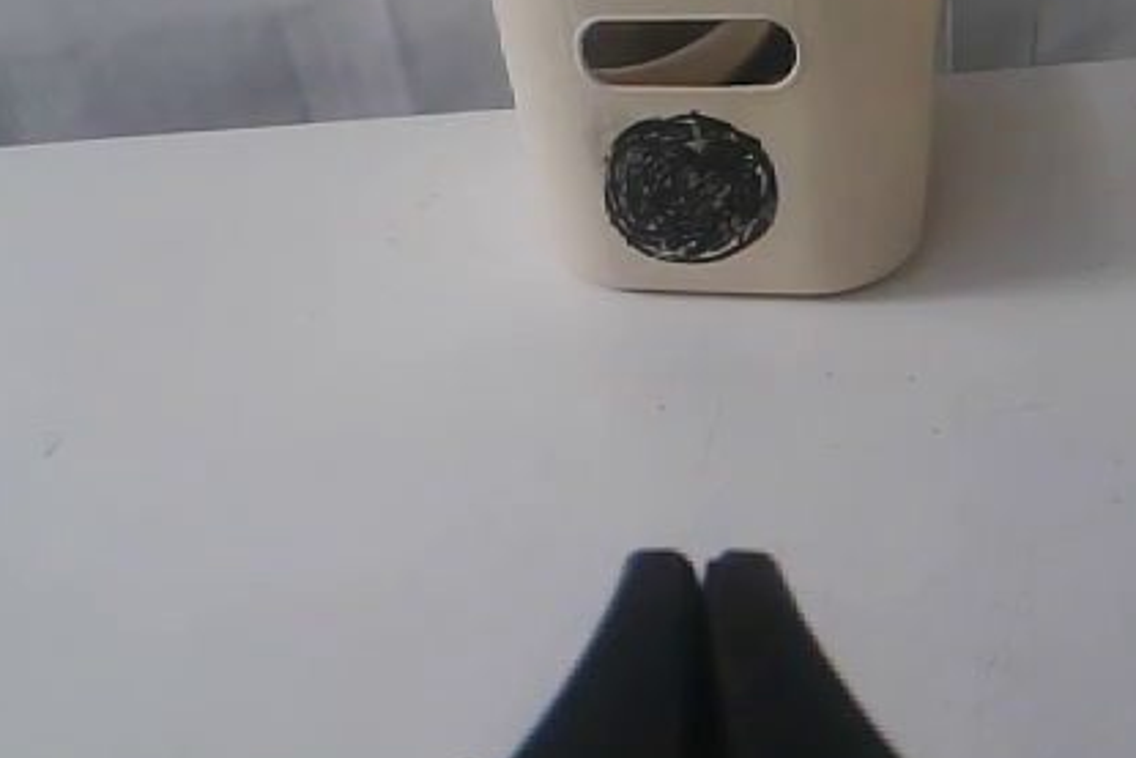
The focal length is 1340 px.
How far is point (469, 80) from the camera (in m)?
0.796
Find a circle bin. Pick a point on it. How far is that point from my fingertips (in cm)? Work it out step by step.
Where the fingertips would meet: at (701, 649), depth: about 12.0 cm
Circle bin: at (781, 187), depth: about 49.2 cm
Forward = object depth - fingertip depth = 49.2 - 12.0 = 37.2 cm
Right of the fingertips: about 3.5 cm
Down from the fingertips: about -7.0 cm
Straight-line distance = sqrt(forward^2 + right^2 + down^2) = sqrt(37.2^2 + 3.5^2 + (-7.0)^2) = 38.0 cm
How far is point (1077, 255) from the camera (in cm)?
53.7
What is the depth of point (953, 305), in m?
0.513
